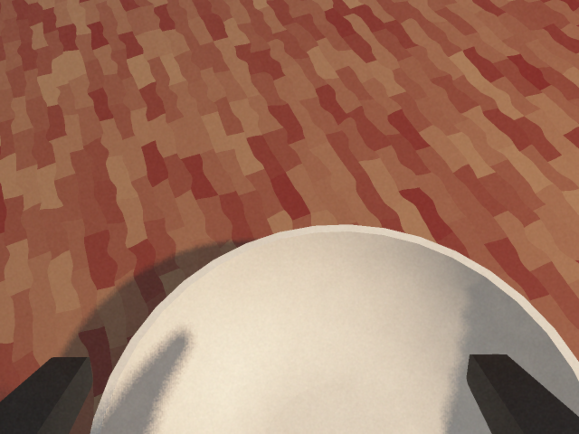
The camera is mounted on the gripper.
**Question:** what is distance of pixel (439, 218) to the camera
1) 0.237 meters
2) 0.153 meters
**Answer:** 1

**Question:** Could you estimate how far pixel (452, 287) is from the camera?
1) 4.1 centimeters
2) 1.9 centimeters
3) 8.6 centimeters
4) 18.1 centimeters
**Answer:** 4

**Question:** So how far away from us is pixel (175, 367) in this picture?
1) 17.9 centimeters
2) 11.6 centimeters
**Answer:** 1

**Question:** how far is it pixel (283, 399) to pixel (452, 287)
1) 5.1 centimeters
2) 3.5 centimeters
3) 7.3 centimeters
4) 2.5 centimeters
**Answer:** 3

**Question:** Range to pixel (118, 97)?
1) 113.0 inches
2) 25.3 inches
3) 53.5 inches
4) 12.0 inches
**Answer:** 4

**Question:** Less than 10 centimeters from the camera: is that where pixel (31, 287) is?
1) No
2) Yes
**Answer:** 1

